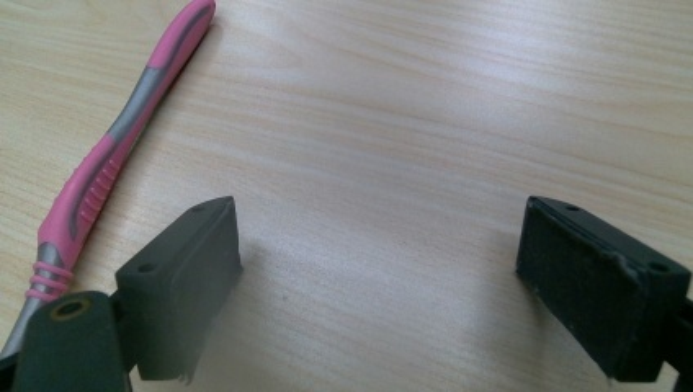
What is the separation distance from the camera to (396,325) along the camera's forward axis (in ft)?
0.319

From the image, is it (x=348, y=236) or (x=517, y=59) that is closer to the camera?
(x=348, y=236)

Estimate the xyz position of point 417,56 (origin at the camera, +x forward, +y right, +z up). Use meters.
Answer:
(0.145, 0.029, 0.057)

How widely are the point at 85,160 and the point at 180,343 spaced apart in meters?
0.076

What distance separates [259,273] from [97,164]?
0.199 ft

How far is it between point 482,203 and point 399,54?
0.235 ft

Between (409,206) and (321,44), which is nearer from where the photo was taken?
(409,206)

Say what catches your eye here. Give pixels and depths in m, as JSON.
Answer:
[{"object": "toothbrush", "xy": [107, 172], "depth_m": 0.111}]

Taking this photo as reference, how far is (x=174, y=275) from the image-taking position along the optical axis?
2.42 inches

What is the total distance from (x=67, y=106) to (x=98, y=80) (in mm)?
16

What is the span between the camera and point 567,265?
0.072 metres

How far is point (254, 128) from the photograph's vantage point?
12.8 cm

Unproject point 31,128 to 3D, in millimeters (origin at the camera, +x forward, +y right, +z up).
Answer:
(129, -115, 25)

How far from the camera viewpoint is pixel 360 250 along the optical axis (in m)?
0.107

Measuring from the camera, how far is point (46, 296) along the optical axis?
95mm

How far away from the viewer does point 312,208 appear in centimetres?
11.3

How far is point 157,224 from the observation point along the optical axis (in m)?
0.111
